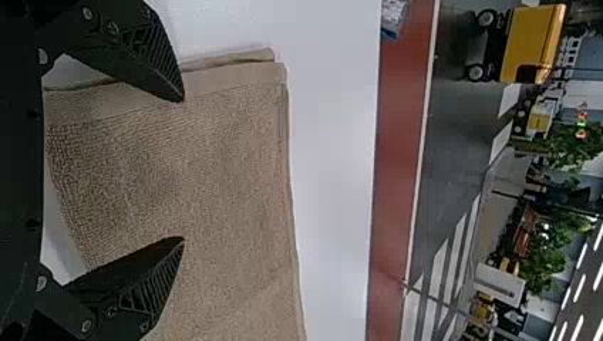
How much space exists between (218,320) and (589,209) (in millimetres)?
6976

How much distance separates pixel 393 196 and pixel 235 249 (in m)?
2.54

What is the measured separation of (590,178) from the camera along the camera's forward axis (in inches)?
310.67

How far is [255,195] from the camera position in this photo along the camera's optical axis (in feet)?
0.88

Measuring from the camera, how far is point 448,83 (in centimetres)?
310.5

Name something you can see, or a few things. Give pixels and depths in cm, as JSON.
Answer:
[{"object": "towel", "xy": [214, 164], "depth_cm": 22.7}]

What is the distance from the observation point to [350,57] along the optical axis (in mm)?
331

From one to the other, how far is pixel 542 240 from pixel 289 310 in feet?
35.59

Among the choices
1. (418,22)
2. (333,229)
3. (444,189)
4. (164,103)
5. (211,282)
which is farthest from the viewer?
(444,189)

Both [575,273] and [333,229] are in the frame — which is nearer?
[333,229]

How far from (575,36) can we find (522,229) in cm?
679.8

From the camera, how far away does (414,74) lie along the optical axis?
2429 millimetres

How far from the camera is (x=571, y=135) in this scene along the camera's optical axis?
7180mm

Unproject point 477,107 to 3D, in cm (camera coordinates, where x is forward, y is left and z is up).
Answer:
(418.0, -239.7, 84.8)

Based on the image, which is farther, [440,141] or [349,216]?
[440,141]

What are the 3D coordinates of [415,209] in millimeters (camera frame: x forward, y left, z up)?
(3123, -1161, -410)

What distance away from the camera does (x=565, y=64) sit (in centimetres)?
1003.1

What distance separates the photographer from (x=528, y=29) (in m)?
3.01
